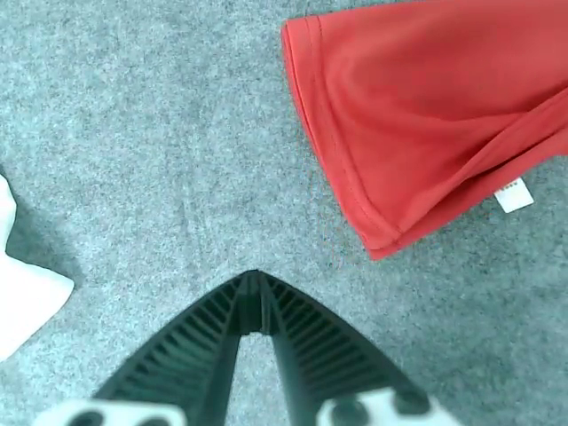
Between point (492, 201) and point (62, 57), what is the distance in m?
0.278

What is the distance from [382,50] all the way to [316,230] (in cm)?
11.1

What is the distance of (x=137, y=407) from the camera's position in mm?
73

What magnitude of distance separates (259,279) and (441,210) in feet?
0.489

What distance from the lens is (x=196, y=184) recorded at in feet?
0.826

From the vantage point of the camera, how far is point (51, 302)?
0.818 ft

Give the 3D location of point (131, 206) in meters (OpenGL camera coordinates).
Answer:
(-0.096, 0.005, -0.257)

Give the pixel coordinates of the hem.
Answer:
(327,164)

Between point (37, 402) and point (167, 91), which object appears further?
point (37, 402)

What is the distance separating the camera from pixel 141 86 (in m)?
0.249

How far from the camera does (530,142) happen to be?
0.229 metres

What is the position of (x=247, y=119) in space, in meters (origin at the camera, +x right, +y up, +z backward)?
(-0.022, 0.058, -0.245)

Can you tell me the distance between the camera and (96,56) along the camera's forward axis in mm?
250

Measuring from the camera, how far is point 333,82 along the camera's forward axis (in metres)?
0.232

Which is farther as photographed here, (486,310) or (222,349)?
(486,310)

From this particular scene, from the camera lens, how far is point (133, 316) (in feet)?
0.866

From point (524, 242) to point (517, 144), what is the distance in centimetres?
5.9
